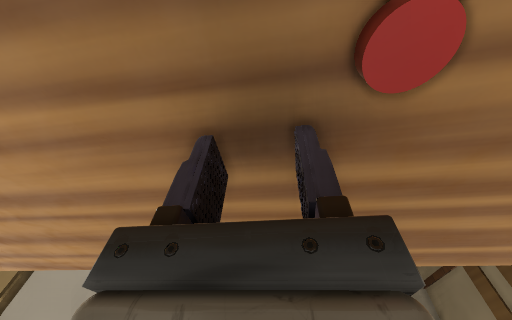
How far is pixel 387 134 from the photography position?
137mm

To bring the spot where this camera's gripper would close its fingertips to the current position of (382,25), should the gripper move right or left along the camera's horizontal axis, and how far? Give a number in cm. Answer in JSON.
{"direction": "right", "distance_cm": 5.2}

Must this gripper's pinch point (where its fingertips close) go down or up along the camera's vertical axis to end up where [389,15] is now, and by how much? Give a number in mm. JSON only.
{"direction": "up", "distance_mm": 55}

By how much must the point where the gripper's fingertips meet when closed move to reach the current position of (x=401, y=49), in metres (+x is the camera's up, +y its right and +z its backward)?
(0.045, 0.064, 0.041)

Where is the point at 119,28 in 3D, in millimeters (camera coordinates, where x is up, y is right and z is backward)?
(65, -67, -100)

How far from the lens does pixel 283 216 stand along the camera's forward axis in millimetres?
214

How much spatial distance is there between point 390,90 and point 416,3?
0.036m

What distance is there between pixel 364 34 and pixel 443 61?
38 mm

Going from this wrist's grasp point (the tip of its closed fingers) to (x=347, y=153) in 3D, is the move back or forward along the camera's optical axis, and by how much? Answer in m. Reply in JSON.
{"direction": "forward", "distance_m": 0.018}

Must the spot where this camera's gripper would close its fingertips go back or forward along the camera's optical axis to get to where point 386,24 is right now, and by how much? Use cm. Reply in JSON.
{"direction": "back", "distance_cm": 4.7}

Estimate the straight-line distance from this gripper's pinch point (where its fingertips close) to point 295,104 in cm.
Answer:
3.9

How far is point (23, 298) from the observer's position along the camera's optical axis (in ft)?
2.884

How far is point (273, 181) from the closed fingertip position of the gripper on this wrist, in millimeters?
51

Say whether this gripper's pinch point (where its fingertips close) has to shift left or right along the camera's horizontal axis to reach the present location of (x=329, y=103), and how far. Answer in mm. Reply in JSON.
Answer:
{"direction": "right", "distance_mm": 43}

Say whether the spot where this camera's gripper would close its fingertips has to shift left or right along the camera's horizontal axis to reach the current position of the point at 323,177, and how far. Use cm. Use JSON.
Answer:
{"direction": "right", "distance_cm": 2.7}

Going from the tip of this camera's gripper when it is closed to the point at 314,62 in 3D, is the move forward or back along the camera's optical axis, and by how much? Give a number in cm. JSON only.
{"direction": "back", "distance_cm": 2.4}

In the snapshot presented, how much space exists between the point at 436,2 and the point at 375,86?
35 millimetres

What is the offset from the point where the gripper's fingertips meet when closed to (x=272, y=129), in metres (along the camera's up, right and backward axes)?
(0.017, 0.010, -0.007)

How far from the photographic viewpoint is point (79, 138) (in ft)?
0.495

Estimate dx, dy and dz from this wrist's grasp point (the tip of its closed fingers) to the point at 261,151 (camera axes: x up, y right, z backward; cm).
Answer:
(0.2, 0.3, -2.1)
